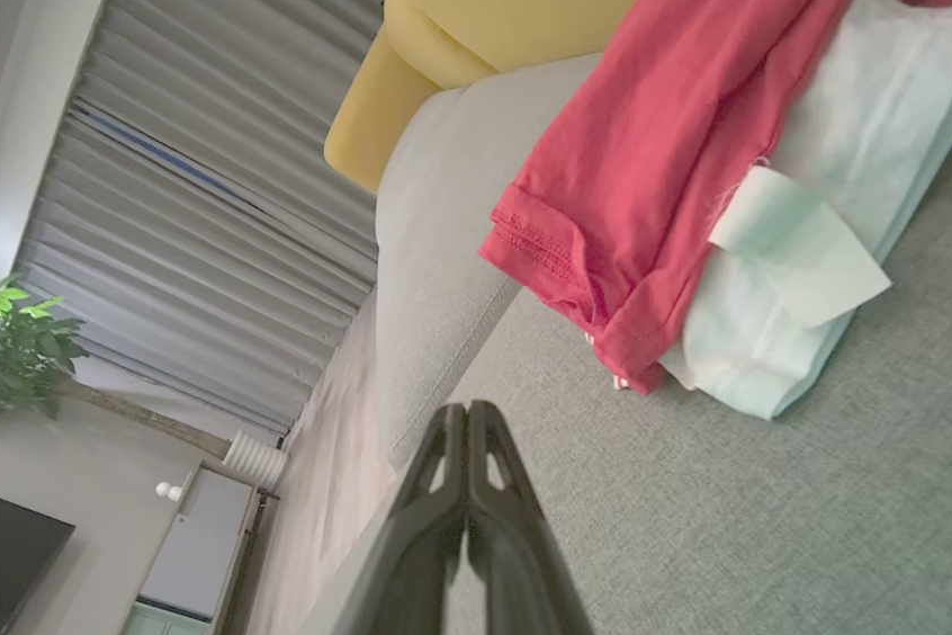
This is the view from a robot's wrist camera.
Always grabbing the rightmost remaining item in view, which of the small white tag @ 778,227 or the leafy green plant gets picked second?
the leafy green plant
Starting your eye at the leafy green plant in the image and moving it to the small white tag @ 778,227, does your gaze move right or left?
right
Suppose the white cloth @ 878,115 moved straight down the image without any sideways drift. Would it end up in the left half of the frame?
no
